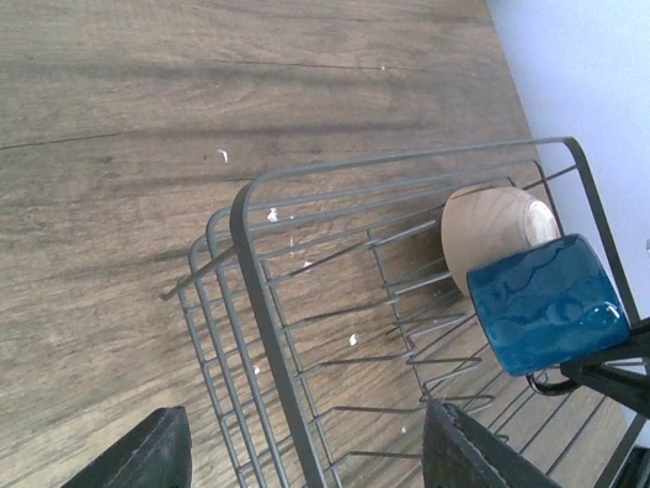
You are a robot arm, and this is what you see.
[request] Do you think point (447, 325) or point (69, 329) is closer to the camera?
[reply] point (69, 329)
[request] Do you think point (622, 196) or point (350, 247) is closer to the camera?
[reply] point (350, 247)
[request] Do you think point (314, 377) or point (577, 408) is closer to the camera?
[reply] point (314, 377)
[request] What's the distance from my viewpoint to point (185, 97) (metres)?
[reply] approximately 0.317 meters
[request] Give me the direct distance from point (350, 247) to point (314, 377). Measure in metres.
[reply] approximately 0.109 meters
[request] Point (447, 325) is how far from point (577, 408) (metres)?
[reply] approximately 0.268 meters
